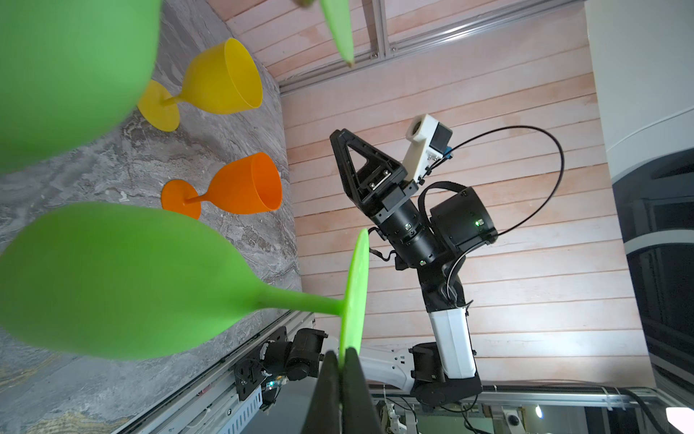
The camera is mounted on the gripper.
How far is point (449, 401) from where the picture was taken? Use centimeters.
Approximately 43.0 centimeters.
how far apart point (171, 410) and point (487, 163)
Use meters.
Approximately 0.895 meters.
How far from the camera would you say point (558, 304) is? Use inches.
Approximately 27.1 inches.
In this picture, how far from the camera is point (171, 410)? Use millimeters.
Approximately 345 millimeters.
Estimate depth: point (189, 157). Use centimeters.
Approximately 43.4 centimeters.
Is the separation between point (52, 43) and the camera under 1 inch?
No.
